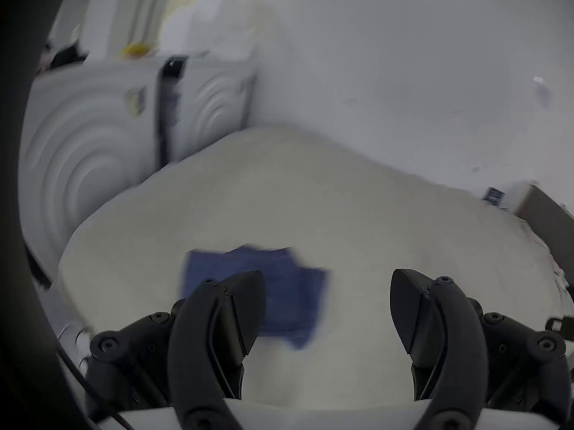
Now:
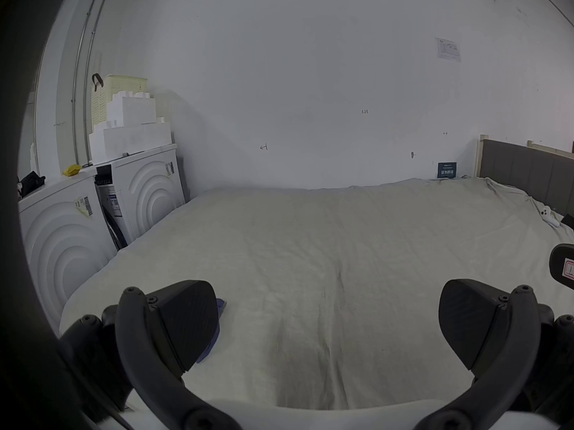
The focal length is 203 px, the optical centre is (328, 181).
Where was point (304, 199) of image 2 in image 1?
[377, 171]
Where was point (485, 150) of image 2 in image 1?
[530, 195]
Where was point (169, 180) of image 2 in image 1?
[236, 98]
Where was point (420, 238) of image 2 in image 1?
[477, 253]
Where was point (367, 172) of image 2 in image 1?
[431, 167]
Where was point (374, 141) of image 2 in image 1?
[451, 143]
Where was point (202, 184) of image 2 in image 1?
[267, 114]
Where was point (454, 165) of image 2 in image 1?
[501, 195]
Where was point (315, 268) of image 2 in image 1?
[406, 253]
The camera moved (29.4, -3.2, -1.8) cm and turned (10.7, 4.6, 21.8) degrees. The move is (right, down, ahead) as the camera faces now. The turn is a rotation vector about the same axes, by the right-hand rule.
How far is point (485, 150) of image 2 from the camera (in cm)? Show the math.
In image 1: (530, 195)
Lens distortion: too large to triangulate
Depth by eye: about 120.3 cm
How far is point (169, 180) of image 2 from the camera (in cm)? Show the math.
In image 1: (236, 98)
Lens distortion: too large to triangulate
Depth by eye: about 99.7 cm
